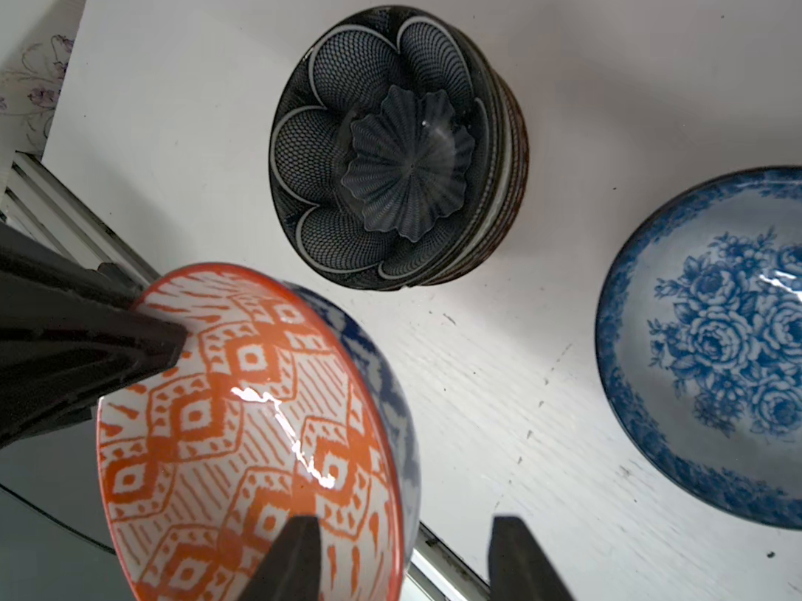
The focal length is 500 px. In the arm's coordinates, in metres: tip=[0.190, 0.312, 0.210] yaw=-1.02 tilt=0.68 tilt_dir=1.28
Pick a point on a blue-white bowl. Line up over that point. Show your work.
Blue-white bowl: at (801, 349)
Going straight down, the gripper lands at: (572, 368)
Gap right in the picture ≈ 0.096 m
Gap up in the picture ≈ 0.019 m
Picture right, in the arm's axes = (cos(yaw), sin(yaw)) = (cos(-1.02), sin(-1.02)) = (0.523, -0.852)
Picture up, in the arm's axes = (-sin(yaw), cos(yaw)) = (0.852, 0.523)
Move = gap right × picture right + gap up × picture up = 0.096 × (0.523, -0.852) + 0.019 × (0.852, 0.523) = (0.066, -0.072) m
Goal = tip + move = (0.190, 0.312) + (0.066, -0.072) = (0.256, 0.240) m
Length of the move = √(0.066² + (-0.072)²) = 0.098 m
Lined up before the move (within 0.02 m)? 0.098 ≥ 0.02, so no
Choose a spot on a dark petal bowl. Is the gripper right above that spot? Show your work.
Dark petal bowl: at (395, 150)
Going straight down, the gripper lands at: (572, 368)
Gap right in the picture ≈ -0.077 m
Gap up in the picture ≈ 0.107 m
Picture right, in the arm's axes = (cos(yaw), sin(yaw)) = (cos(-1.02), sin(-1.02)) = (0.523, -0.852)
Picture up, in the arm's axes = (-sin(yaw), cos(yaw)) = (0.852, 0.523)
Move = gap right × picture right + gap up × picture up = -0.077 × (0.523, -0.852) + 0.107 × (0.852, 0.523) = (0.051, 0.122) m
Goal = tip + move = (0.190, 0.312) + (0.051, 0.122) = (0.241, 0.434) m
Length of the move = √(0.051² + 0.122²) = 0.132 m
Lined up (within 0.02 m)? 0.132 ≥ 0.02, so no
